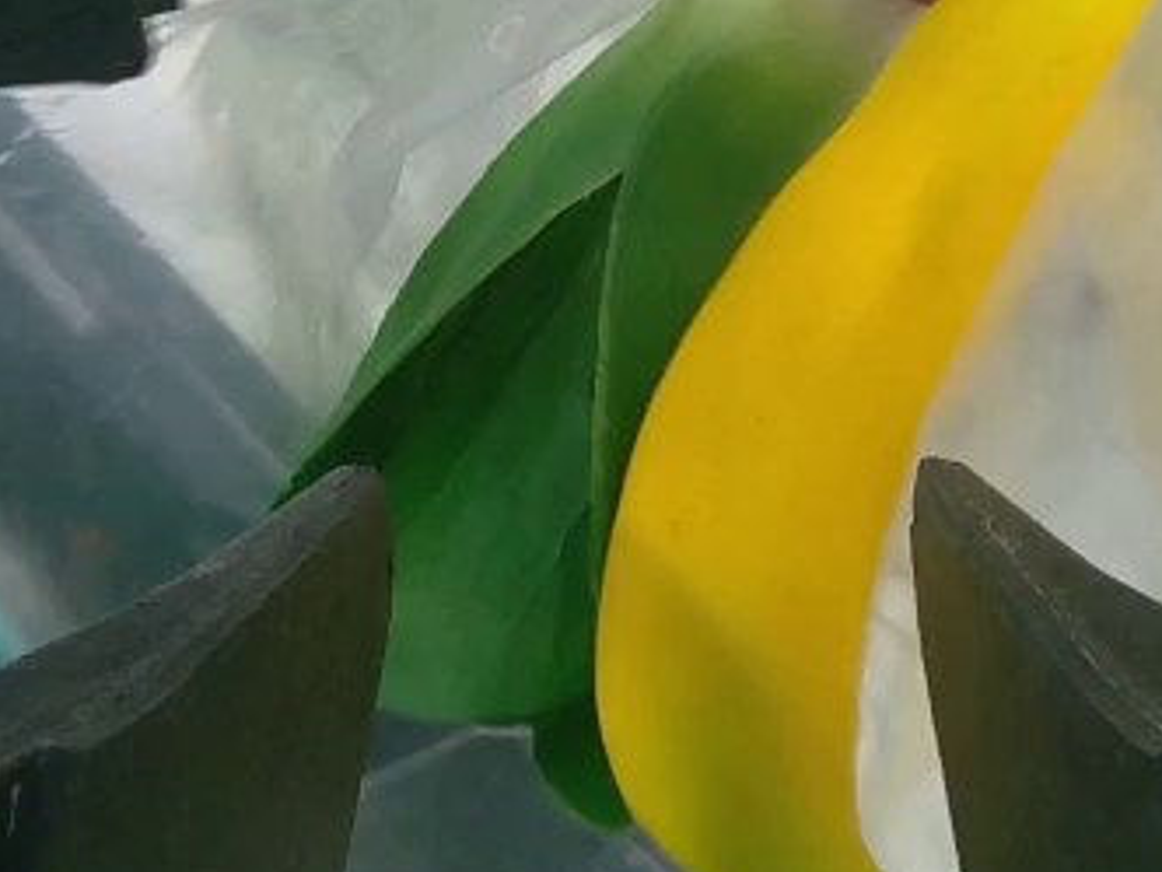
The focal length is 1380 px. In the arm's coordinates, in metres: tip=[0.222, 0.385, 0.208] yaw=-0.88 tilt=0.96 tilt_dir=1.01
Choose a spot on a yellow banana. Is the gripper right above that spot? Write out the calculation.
Yellow banana: at (775, 446)
Going straight down, the gripper lands at: (760, 466)
Offset right in the picture ≈ 0.002 m
Offset up in the picture ≈ 0.002 m
Picture right, in the arm's axes = (cos(yaw), sin(yaw)) = (cos(-0.88), sin(-0.88)) = (0.637, -0.771)
Picture up, in the arm's axes = (-sin(yaw), cos(yaw)) = (0.771, 0.637)
Move = offset right * picture right + offset up * picture up = 0.002 * (0.637, -0.771) + 0.002 * (0.771, 0.637) = (0.003, 0.000) m
Target = tip + move = (0.222, 0.385) + (0.003, 0.000) = (0.225, 0.385) m
Distance to move = sqrt(0.003^2 + 0.000^2) = 0.003 m
Lined up (within 0.02 m)? 0.003 < 0.02, so yes
